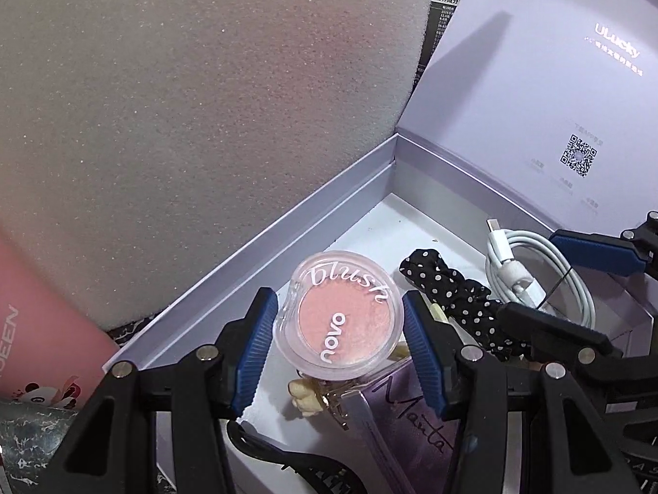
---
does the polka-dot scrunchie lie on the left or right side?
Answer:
right
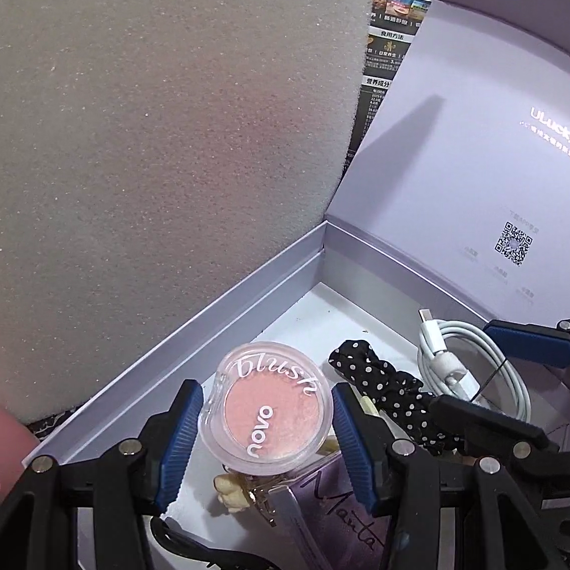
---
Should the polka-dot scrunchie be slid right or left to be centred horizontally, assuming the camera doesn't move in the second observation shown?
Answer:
left
